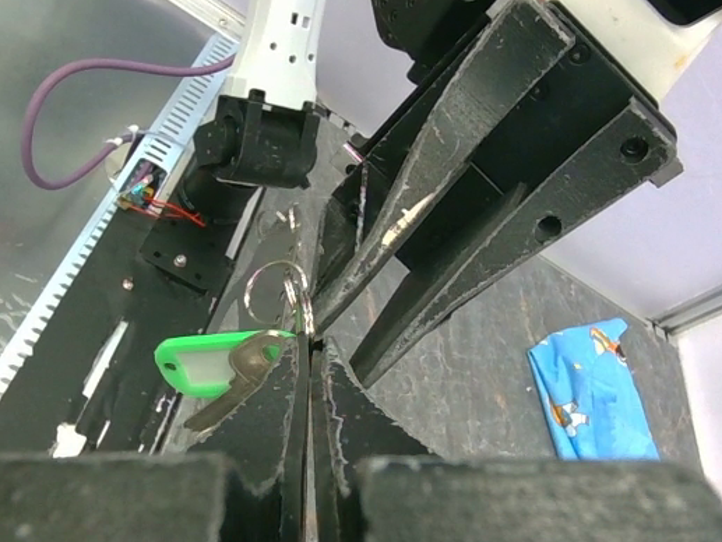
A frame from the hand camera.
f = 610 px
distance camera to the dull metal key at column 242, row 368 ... 16 cm
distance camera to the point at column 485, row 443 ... 64 cm
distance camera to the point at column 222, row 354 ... 16 cm
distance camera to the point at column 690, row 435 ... 88 cm
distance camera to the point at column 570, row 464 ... 3 cm
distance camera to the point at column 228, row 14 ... 75 cm
